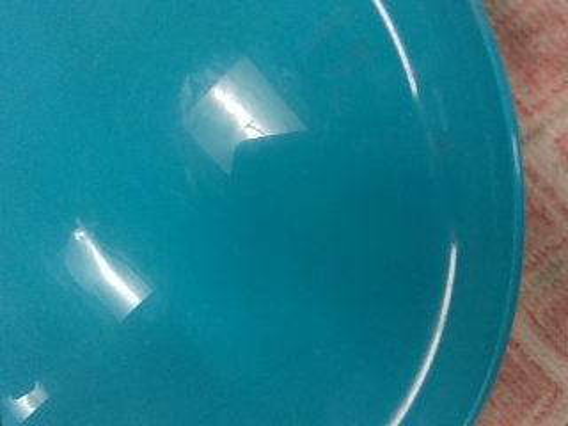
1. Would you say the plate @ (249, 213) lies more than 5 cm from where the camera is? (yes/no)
yes
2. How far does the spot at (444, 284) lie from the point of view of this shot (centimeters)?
around 9.6 cm
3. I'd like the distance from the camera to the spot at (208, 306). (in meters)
around 0.112 m
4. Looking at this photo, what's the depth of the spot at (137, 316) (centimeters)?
around 11.7 cm
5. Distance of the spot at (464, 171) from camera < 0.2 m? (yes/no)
yes
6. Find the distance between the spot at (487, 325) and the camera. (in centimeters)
around 9.2 cm
